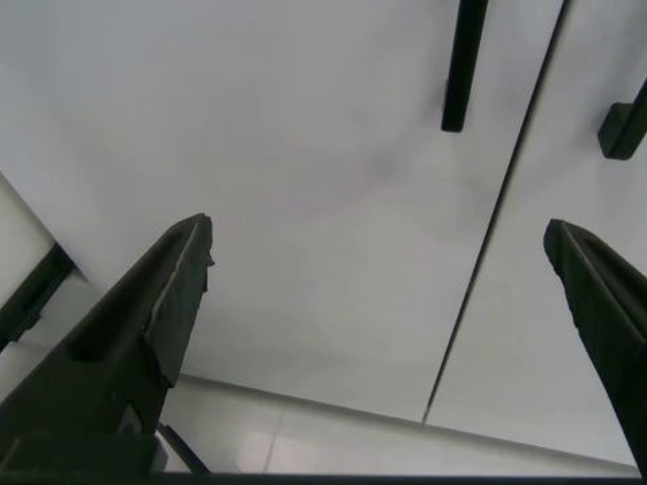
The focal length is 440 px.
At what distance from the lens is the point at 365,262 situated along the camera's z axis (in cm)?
32.8

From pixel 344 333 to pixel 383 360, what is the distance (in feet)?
0.173

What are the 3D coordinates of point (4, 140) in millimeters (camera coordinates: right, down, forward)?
(-258, -83, 369)

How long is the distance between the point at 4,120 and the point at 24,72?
2.67 inches

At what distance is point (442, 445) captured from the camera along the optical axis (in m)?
0.564

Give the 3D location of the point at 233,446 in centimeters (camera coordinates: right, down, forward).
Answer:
(-11.8, 27.1, 59.0)

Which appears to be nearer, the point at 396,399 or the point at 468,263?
the point at 468,263

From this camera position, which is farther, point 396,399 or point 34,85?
point 396,399

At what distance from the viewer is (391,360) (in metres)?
0.424

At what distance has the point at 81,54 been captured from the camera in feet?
0.902

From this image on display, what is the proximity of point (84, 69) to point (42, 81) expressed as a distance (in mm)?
44

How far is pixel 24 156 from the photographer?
37.9cm

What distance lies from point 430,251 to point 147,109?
0.209m

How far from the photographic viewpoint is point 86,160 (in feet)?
1.156

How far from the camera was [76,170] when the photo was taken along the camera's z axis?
366mm

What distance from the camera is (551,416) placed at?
1.376 ft

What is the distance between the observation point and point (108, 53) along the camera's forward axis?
0.879 ft

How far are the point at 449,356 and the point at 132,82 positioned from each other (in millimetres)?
327

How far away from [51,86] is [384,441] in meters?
0.523

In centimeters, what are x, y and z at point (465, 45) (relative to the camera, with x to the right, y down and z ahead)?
(5.9, -8.2, 17.9)
